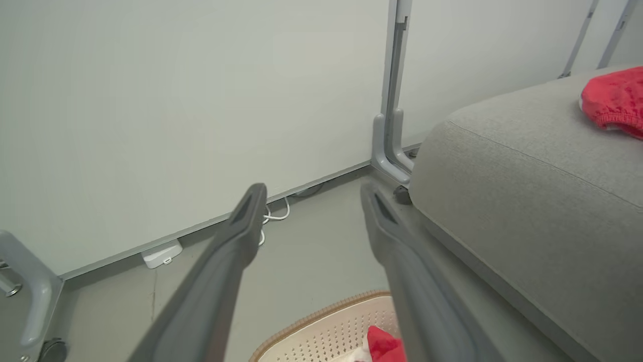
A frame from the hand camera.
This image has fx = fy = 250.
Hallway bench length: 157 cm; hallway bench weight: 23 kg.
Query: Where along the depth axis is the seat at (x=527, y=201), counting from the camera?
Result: Approximately 36.7cm.
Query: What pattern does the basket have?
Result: Rows of small holes
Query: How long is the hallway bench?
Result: 157 cm
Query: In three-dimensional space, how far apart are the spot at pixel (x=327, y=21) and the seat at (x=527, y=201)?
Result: It's about 53.4cm.
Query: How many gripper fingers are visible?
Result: There are two gripper fingers.
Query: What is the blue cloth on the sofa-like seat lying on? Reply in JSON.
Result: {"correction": "The cloth is red, not blue", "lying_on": "grey upholstered surface"}
